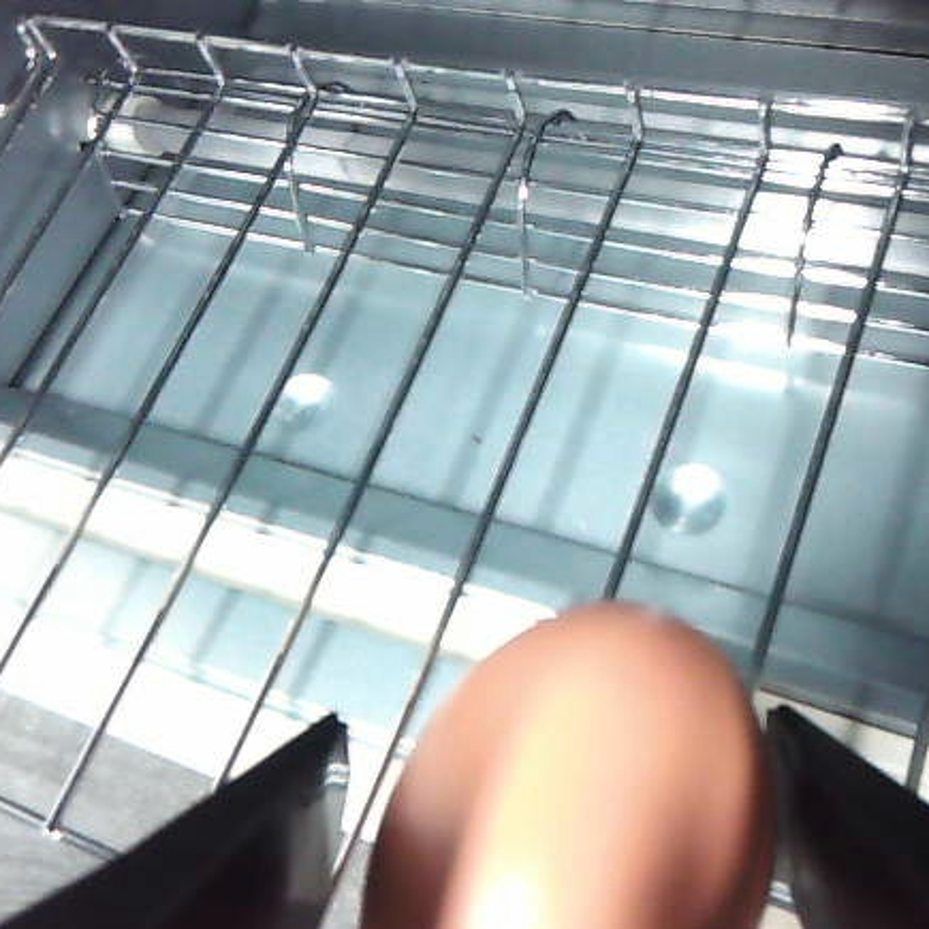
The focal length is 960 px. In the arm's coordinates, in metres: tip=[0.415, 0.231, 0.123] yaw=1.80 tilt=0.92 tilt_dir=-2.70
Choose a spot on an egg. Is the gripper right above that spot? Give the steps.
Egg: pixel (573, 821)
Going straight down, the gripper lands at: (562, 740)
Gap right in the picture ≈ 0.005 m
Gap up in the picture ≈ -0.014 m
Picture right, in the arm's axes = (cos(yaw), sin(yaw)) = (cos(1.80), sin(1.80)) = (-0.227, 0.974)
Picture up, in the arm's axes = (-sin(yaw), cos(yaw)) = (-0.974, -0.227)
Move = gap right × picture right + gap up × picture up = 0.005 × (-0.227, 0.974) + (-0.014) × (-0.974, -0.227) = (0.013, 0.008) m
Target = tip + move = (0.415, 0.231) + (0.013, 0.008) = (0.428, 0.239) m
Distance to move = √(0.013² + 0.008²) = 0.015 m
Lined up (within 0.02 m)? 0.015 < 0.02, so yes
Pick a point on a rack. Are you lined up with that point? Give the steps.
Rack: pixel (532, 406)
Going straight down, the gripper lands at: (562, 740)
Gap right in the picture ≈ -0.021 m
Gap up in the picture ≈ 0.094 m
Picture right, in the arm's axes = (cos(yaw), sin(yaw)) = (cos(1.80), sin(1.80)) = (-0.227, 0.974)
Picture up, in the arm's axes = (-sin(yaw), cos(yaw)) = (-0.974, -0.227)
Move = gap right × picture right + gap up × picture up = -0.021 × (-0.227, 0.974) + 0.094 × (-0.974, -0.227) = (-0.087, -0.042) m
Target = tip + move = (0.415, 0.231) + (-0.087, -0.042) = (0.328, 0.189) m
Distance to move = √((-0.087)² + (-0.042)²) = 0.097 m
Lined up (within 0.02 m)? 0.097 ≥ 0.02, so no
